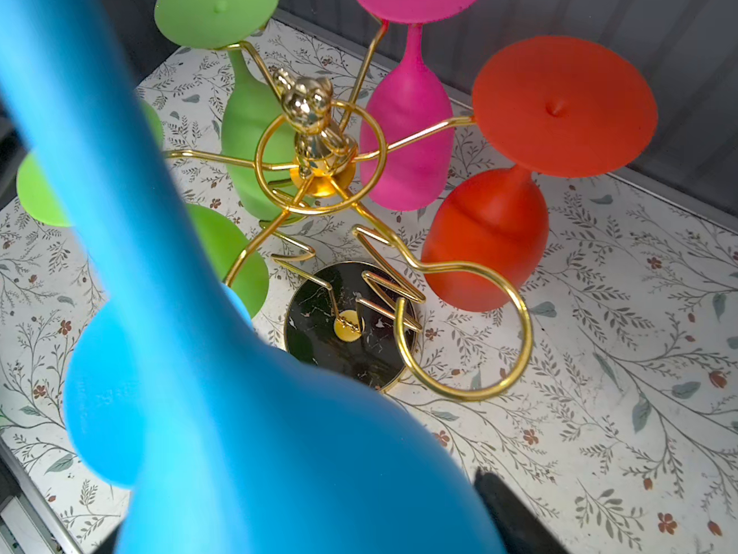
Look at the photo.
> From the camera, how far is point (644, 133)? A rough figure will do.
17 cm.
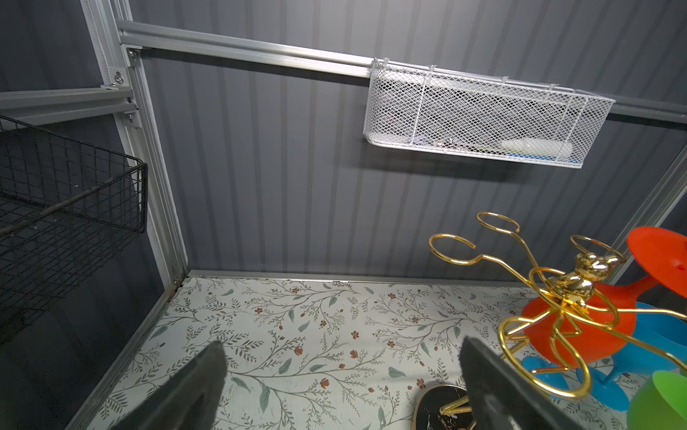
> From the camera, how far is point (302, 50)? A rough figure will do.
42 cm.
